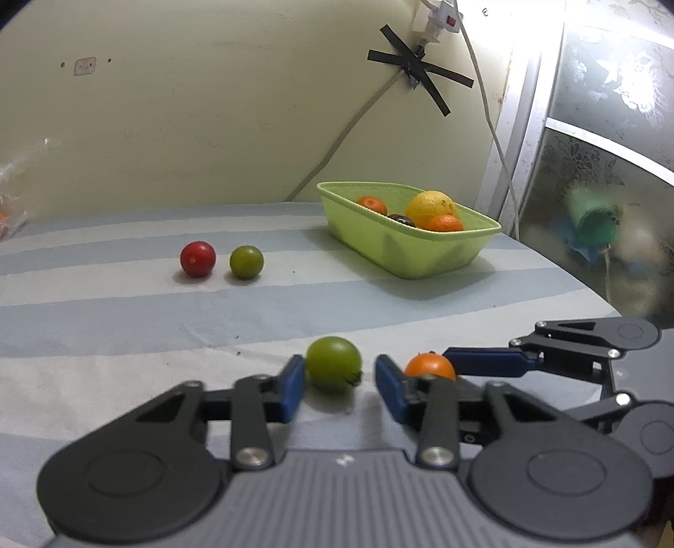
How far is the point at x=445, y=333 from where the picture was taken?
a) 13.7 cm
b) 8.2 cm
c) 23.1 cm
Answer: c
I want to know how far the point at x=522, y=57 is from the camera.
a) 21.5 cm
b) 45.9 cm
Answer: b
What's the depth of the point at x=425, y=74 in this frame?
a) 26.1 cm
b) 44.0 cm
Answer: b
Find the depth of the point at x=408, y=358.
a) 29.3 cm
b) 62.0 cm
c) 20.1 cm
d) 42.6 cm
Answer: c
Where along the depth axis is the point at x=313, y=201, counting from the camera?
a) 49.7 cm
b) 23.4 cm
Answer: a
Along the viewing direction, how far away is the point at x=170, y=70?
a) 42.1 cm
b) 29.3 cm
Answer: b
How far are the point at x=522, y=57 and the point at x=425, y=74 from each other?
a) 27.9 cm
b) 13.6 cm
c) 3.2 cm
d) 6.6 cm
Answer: a
